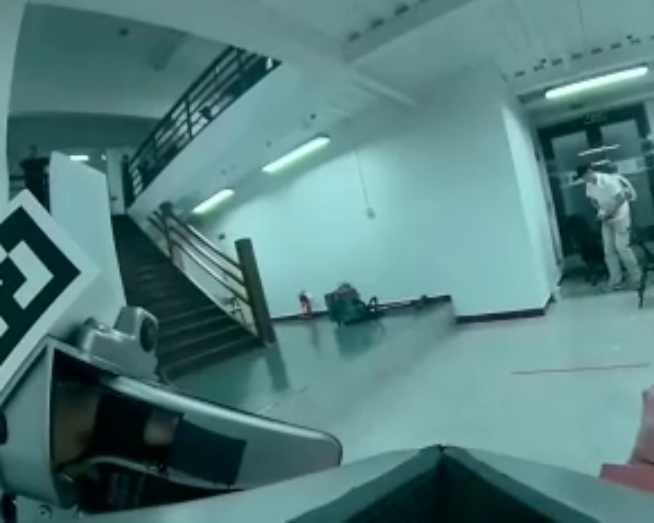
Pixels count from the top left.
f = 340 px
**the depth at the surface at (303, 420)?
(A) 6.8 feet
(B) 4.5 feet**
A

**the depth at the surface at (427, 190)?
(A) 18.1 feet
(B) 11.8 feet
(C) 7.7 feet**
B

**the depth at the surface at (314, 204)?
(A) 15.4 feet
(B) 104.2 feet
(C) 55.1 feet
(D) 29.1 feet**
A

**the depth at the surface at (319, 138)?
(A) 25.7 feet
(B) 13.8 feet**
B

